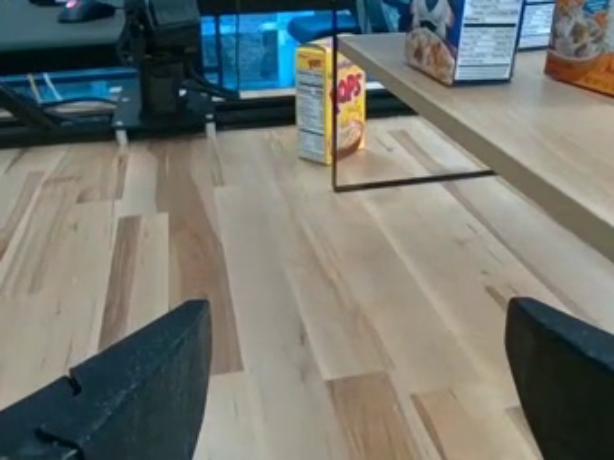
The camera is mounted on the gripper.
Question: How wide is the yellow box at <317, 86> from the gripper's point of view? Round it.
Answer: 8 cm

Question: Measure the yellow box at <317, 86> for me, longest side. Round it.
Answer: 12 cm

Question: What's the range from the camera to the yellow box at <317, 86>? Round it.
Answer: 60 cm

